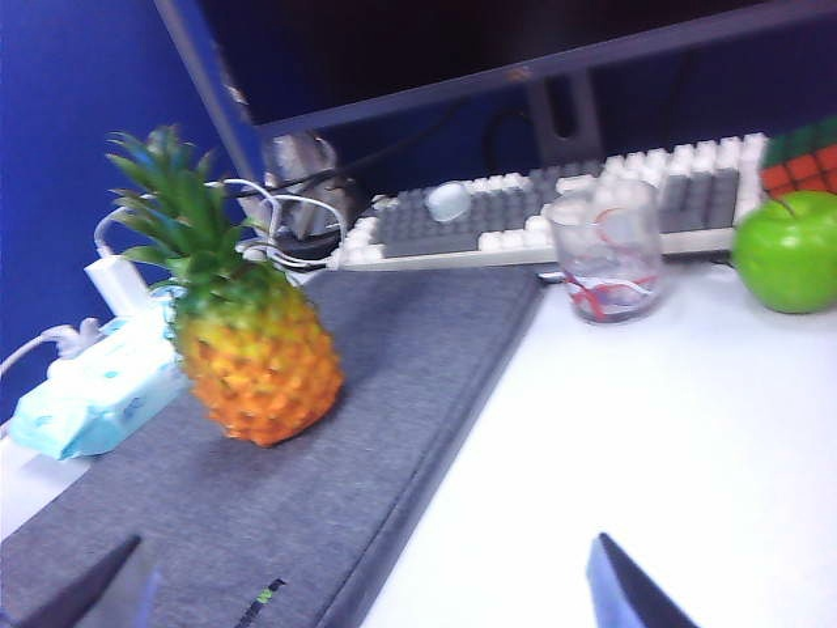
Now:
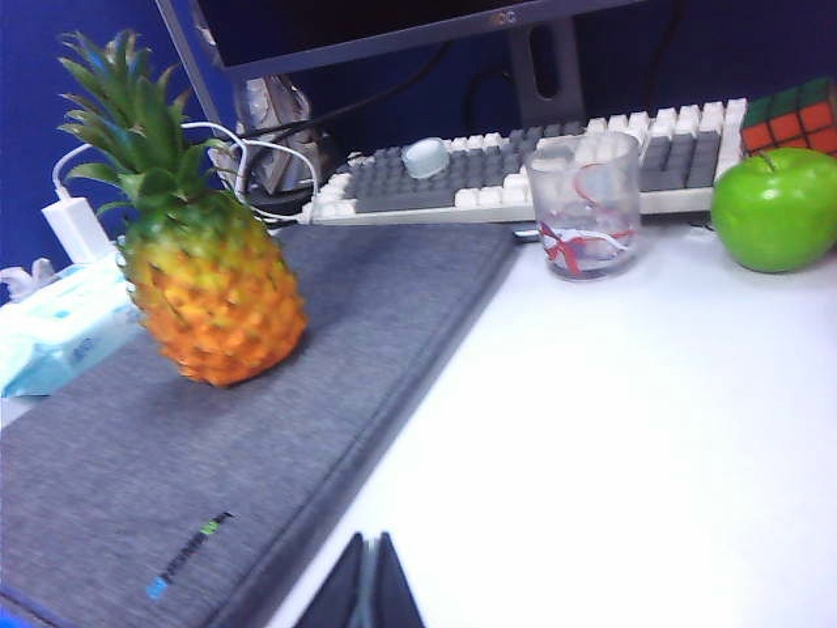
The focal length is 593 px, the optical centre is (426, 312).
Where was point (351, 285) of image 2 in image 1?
[382, 336]
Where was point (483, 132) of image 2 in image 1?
[502, 172]
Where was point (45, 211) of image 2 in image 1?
[87, 269]
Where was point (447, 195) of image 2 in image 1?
[471, 239]
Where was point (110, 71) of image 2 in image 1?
[154, 163]
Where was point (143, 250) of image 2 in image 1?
[190, 325]
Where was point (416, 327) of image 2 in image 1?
[448, 381]
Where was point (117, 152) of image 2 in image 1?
[163, 237]
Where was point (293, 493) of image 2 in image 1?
[341, 559]
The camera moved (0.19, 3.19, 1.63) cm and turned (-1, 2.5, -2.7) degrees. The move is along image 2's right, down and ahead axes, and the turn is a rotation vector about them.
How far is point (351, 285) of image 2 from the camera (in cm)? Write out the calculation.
Same point in image 1: (382, 336)
Lens distortion: small
With the camera's turn undone = (382, 336) rotated by (1, -2.5, 2.7) degrees = (355, 323)
Disparity in y = 323 - 285 = 38 px
Pixels from centre = 323 - 312 = 11 px
Depth = (focal length * move down - pixels from centre * move ahead) / disparity = (593 * 3.19 - 11 * 1.63) / 38 = (1891.67 - 17.93) / 38 = 1873.74 / 38 = 49.3 cm
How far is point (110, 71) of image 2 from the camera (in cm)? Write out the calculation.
Same point in image 1: (154, 163)
Lens distortion: small
With the camera's turn undone = (154, 163) rotated by (1, -2.5, 2.7) degrees = (128, 135)
Disparity in y = 135 - 71 = 64 px
Pixels from centre = 135 - 312 = -177 px
Depth = (focal length * move down - pixels from centre * move ahead) / disparity = (593 * 3.19 - (-177) * 1.63) / 64 = (1891.67 - (-288.51)) / 64 = 2180.18 / 64 = 34.1 cm
